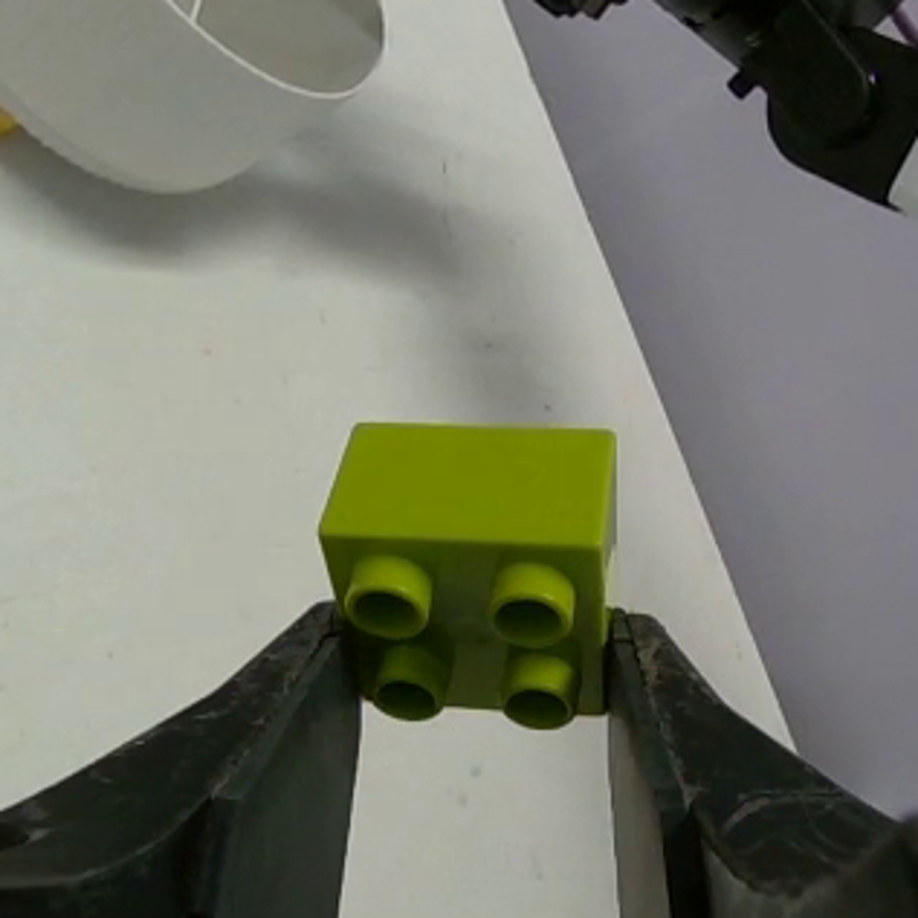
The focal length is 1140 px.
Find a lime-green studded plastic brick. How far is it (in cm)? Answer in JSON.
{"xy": [467, 534], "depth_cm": 12.4}
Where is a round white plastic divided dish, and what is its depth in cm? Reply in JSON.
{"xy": [172, 7], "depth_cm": 33.3}
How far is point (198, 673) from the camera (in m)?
0.38
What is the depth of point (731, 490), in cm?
81.3
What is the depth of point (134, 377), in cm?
40.1
